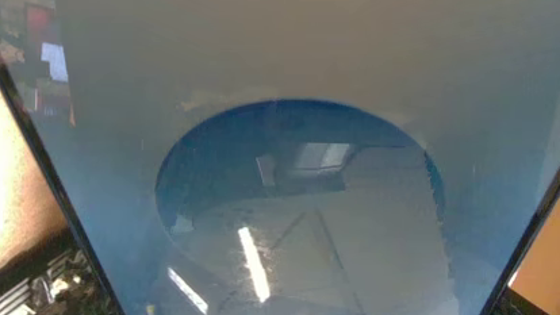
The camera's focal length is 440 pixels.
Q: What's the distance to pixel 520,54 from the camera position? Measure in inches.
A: Depth: 2.3 inches.
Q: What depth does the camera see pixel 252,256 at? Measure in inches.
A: I'd say 3.3 inches.
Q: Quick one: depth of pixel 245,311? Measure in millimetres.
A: Depth: 93 millimetres.
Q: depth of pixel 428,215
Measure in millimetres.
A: Estimated at 76 millimetres.
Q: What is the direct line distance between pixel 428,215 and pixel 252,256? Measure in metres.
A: Roughly 0.033 metres.
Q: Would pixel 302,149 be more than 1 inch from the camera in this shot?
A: yes
